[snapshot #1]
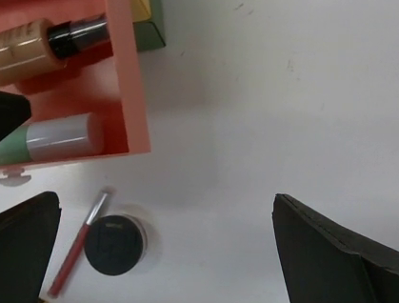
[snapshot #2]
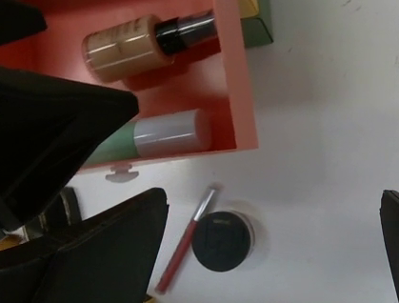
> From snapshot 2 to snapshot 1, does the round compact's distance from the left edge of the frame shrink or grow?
shrink
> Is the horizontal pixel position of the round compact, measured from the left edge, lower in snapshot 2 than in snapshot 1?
no
